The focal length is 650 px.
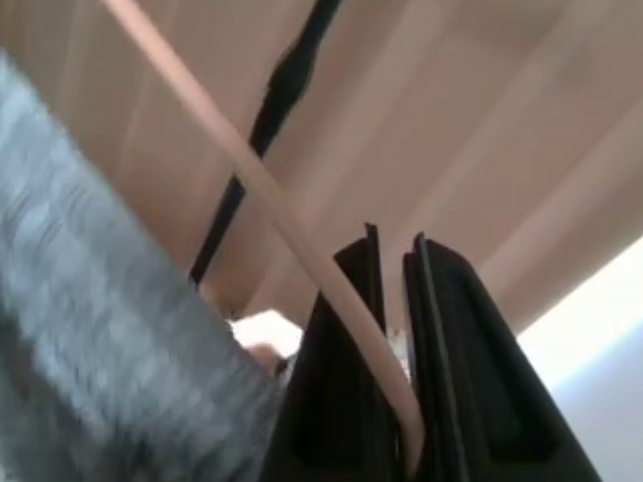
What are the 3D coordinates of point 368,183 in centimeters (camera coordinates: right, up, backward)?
(8.3, 9.7, -112.9)

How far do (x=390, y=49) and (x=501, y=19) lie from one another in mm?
156

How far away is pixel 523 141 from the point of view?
3.315 ft

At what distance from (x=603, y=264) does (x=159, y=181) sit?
0.752 meters

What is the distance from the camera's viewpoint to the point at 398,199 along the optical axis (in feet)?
3.741

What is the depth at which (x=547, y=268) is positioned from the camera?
1145mm

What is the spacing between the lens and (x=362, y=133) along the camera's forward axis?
1058 millimetres

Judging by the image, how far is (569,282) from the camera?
1.113 metres

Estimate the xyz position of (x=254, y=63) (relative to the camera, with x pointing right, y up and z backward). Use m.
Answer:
(-0.092, 0.246, -0.929)

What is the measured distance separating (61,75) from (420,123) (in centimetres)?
52.9

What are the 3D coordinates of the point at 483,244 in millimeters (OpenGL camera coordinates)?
(290, -6, -1157)

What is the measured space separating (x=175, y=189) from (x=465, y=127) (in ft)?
1.589

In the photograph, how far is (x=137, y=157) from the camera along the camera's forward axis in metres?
1.056

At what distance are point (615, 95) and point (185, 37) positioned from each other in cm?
60.9

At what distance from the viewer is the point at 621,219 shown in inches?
40.91

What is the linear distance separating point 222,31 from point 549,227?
0.614 m

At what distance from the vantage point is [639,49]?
2.893ft

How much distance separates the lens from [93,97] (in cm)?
96.5
